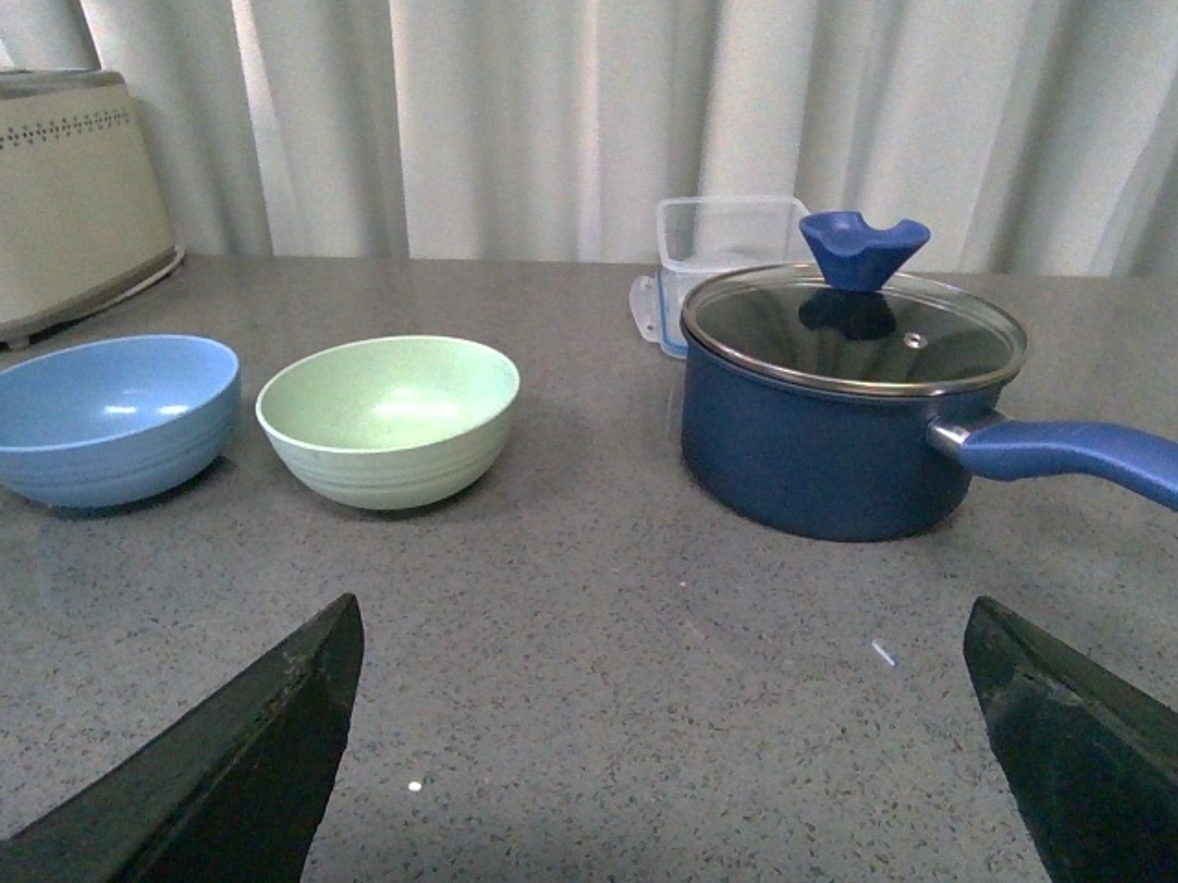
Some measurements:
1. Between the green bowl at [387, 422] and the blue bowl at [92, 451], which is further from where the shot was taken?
The green bowl
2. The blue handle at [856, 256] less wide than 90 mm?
Yes
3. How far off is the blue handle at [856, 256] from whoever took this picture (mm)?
Around 343 mm
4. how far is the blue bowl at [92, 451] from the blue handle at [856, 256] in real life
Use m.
Around 0.368 m
